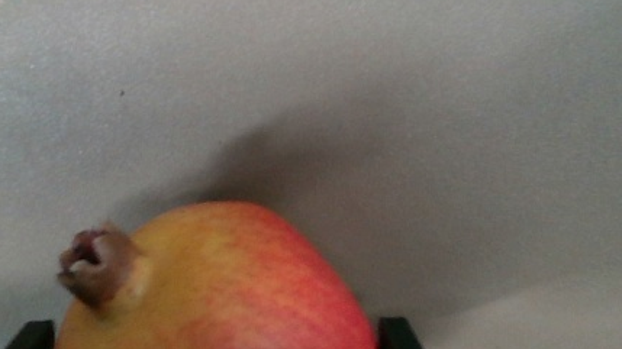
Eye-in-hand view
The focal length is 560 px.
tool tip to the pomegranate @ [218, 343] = 0.05 meters
